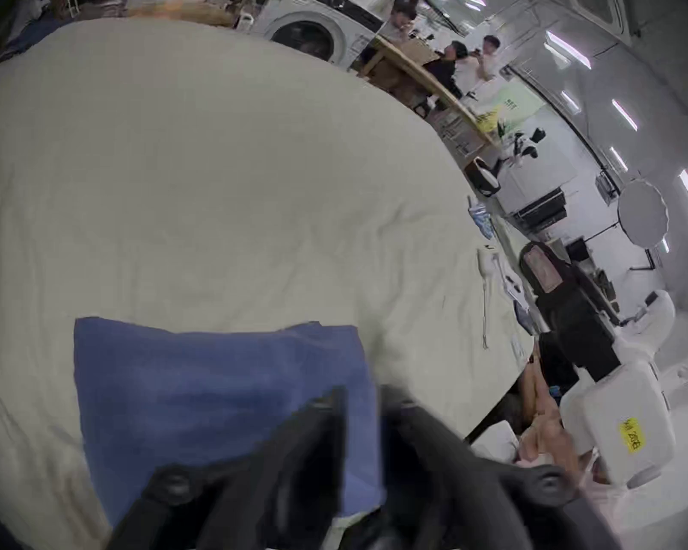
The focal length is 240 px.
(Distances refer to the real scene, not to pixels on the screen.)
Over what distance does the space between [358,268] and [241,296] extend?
0.497 ft

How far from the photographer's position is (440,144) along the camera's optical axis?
3.172ft

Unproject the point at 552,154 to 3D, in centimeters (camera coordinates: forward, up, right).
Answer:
(319.1, 242.0, 401.5)

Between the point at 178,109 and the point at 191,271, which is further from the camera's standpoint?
the point at 178,109

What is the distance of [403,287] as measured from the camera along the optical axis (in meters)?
0.35

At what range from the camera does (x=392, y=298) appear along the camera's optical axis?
32.2 centimetres

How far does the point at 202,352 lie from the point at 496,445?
0.928 feet

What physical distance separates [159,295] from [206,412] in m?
0.10

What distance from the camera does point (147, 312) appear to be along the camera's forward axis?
153 mm

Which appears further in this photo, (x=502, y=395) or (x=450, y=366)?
(x=502, y=395)

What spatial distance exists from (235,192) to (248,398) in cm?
21.0

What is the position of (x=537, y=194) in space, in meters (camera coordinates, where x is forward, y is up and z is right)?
(3.664, 1.637, 3.804)

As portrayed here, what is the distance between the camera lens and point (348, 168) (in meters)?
0.40

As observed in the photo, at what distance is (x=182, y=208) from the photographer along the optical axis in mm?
204

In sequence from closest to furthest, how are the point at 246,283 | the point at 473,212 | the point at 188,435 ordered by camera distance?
the point at 188,435 < the point at 246,283 < the point at 473,212

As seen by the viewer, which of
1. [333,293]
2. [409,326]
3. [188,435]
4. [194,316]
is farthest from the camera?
[409,326]

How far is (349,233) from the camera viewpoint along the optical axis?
326mm

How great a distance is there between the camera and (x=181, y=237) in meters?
0.19

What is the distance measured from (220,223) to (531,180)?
17.599ft

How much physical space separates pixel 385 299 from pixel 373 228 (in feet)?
0.37

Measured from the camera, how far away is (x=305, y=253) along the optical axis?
270 mm

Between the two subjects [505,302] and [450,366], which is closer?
[450,366]

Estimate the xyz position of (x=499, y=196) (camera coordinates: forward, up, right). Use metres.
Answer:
(4.076, 1.617, 3.105)
